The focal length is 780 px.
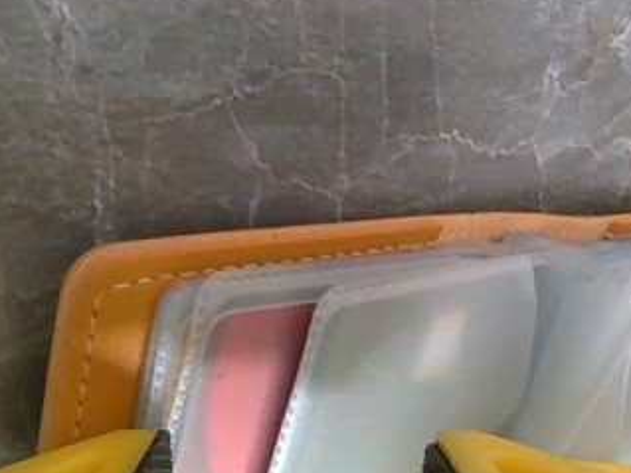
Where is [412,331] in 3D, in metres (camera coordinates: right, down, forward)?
(0.014, 0.014, 0.118)

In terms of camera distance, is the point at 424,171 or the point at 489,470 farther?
the point at 424,171

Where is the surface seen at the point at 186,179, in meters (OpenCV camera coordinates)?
(-0.016, -0.007, 0.094)

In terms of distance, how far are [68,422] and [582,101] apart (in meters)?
0.10

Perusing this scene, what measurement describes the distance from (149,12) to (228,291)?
0.03 m

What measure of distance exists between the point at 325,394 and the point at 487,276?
3.3 centimetres

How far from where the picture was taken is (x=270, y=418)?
108 mm

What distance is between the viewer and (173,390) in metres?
0.10

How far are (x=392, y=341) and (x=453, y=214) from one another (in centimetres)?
2.4

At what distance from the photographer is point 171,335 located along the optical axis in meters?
0.09

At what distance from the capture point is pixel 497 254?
4.97 inches

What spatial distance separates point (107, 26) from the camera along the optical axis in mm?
80

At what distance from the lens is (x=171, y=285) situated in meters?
0.09

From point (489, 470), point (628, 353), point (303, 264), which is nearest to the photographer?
point (489, 470)

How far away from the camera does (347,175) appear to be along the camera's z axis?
109mm

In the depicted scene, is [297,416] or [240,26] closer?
[240,26]

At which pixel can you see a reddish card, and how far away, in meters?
[240,394], 0.103 meters

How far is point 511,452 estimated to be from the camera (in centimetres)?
8.5
